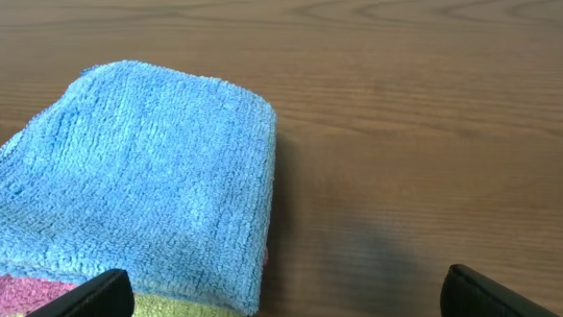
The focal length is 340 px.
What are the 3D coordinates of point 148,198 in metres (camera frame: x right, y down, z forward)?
(-0.069, 0.021, 0.174)

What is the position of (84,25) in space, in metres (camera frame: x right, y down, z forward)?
(-0.289, -0.195, 0.496)

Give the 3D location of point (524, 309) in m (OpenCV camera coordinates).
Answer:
(0.049, 0.030, 0.067)

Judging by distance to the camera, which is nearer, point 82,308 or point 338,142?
point 82,308

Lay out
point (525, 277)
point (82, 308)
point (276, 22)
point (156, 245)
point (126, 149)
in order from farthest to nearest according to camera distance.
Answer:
point (276, 22) > point (525, 277) > point (126, 149) > point (156, 245) > point (82, 308)

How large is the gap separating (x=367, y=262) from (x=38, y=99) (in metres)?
0.385

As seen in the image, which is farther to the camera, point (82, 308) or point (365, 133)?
point (365, 133)

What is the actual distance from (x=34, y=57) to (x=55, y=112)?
32.6 cm

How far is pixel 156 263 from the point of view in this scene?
5.83 inches

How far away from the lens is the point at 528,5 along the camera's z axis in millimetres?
468

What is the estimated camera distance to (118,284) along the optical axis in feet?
0.290

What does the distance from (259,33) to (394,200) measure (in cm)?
29.8

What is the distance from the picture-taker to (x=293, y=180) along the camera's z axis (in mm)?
277

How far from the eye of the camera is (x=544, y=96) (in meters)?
0.334

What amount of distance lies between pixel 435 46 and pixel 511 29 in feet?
0.359

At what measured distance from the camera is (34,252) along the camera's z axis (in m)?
0.145

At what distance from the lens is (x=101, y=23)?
19.52 inches

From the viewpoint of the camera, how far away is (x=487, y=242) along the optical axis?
232 mm

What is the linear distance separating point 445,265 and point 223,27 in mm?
397

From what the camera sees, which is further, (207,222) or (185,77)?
(185,77)

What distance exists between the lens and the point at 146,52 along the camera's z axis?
1.420 ft

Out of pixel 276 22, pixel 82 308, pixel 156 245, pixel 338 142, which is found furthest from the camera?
pixel 276 22

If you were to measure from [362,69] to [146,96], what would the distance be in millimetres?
255
